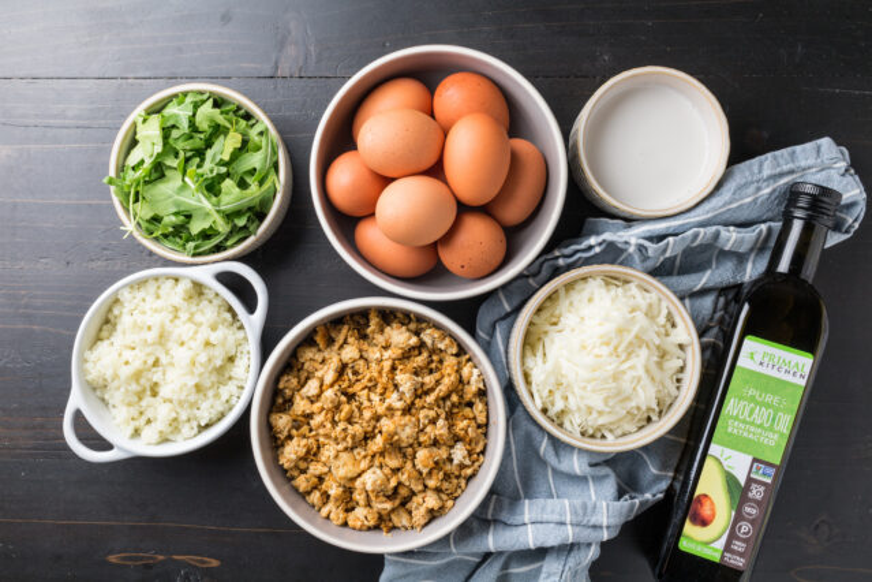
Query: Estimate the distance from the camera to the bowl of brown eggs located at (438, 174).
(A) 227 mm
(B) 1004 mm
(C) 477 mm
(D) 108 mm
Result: (C) 477 mm
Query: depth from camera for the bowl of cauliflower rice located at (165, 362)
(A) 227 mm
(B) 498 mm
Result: (B) 498 mm
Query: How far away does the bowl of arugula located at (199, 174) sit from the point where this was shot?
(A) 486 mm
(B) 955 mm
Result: (A) 486 mm
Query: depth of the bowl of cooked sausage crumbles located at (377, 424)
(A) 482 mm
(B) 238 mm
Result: (A) 482 mm
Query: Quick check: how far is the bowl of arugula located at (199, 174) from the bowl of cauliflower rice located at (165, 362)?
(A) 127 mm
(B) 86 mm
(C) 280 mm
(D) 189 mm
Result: (A) 127 mm
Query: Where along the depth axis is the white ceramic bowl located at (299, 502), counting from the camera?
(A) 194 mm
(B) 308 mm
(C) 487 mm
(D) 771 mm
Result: (C) 487 mm
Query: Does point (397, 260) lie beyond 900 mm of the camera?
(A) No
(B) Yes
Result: (A) No
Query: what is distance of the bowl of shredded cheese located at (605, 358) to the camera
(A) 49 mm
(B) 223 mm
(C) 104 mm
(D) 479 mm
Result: (D) 479 mm
